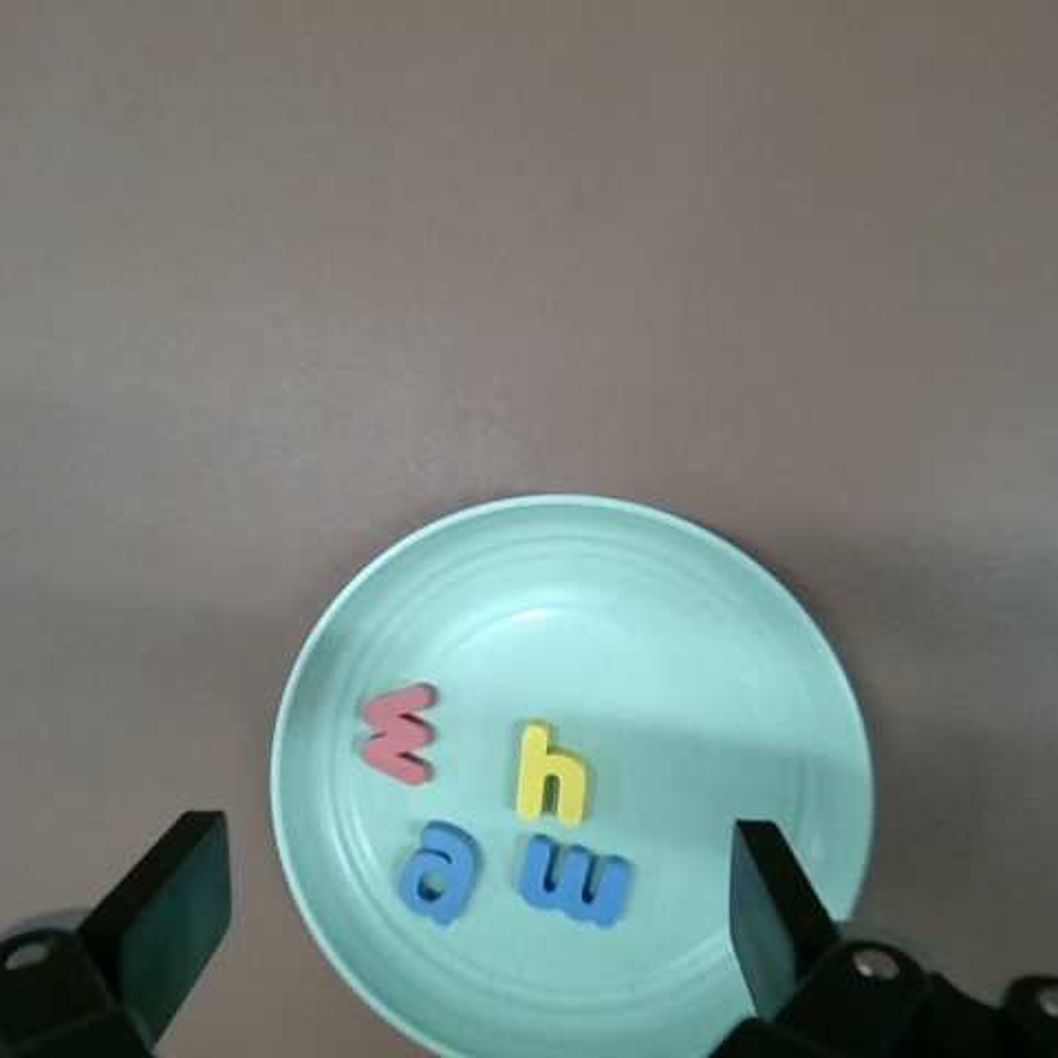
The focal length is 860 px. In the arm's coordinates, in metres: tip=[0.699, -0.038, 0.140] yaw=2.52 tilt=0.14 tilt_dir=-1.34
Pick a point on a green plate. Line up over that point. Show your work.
Green plate: pixel (600, 618)
Going straight down, the gripper lands at: (548, 714)
Gap right in the image ≈ 0.019 m
Gap up in the image ≈ 0.034 m
Image right, in the arm's axes = (cos(yaw), sin(yaw)) = (cos(2.52), sin(2.52)) = (-0.813, 0.582)
Image up, in the arm's axes = (-sin(yaw), cos(yaw)) = (-0.582, -0.813)
Move = gap right × image right + gap up × image up = 0.019 × (-0.813, 0.582) + 0.034 × (-0.582, -0.813) = (-0.035, -0.017) m
New position = tip + move = (0.699, -0.038) + (-0.035, -0.017) = (0.664, -0.055) m
Length of the move = √((-0.035)² + (-0.017)²) = 0.039 m
Lined up already (within 0.02 m)? 0.039 ≥ 0.02, so no
